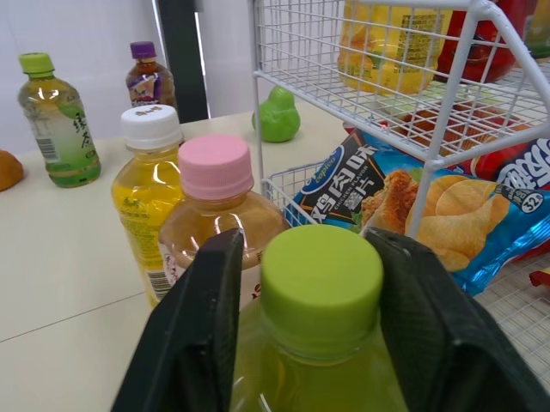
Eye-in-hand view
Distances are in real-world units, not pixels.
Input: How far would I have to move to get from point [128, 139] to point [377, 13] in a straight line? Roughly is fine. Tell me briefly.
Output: Between point [128, 139] and point [377, 13], the distance is 0.15 meters.
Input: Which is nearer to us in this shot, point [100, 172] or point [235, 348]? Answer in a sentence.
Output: Out of point [100, 172] and point [235, 348], closest to the camera is point [235, 348].
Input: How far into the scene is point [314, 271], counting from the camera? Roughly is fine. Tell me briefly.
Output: Along the camera's viewing axis, point [314, 271] is 0.08 meters out.
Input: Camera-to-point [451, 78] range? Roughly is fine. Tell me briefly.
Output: The z-distance from the camera to point [451, 78] is 0.11 meters.
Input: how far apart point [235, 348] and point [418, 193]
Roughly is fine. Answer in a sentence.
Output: The real-world distance between point [235, 348] and point [418, 193] is approximately 0.10 meters.
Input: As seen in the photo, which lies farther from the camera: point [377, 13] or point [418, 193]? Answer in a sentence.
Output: Between point [377, 13] and point [418, 193], the greater distance from the camera belongs to point [377, 13].
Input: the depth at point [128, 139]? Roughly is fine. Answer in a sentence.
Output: In this image, the depth of point [128, 139] is roughly 0.18 meters.
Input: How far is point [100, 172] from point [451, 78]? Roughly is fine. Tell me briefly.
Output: Between point [100, 172] and point [451, 78], the distance is 0.46 meters.
